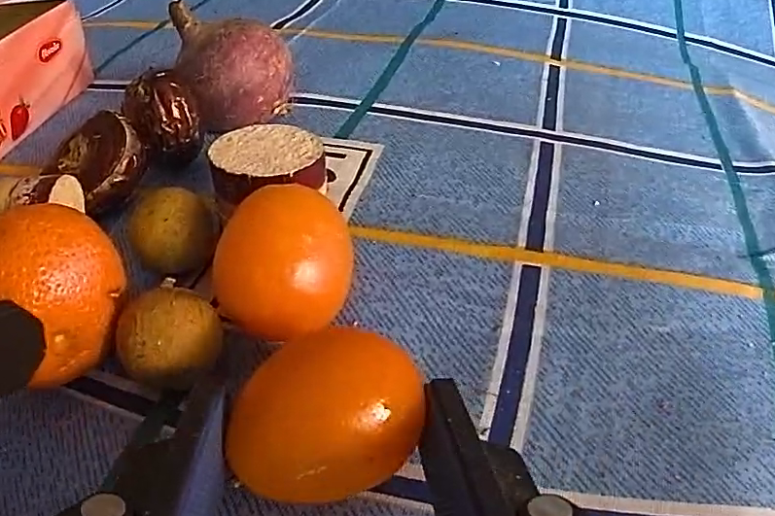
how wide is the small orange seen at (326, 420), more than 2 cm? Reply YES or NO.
YES
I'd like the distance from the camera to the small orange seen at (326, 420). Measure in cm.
10.4 cm
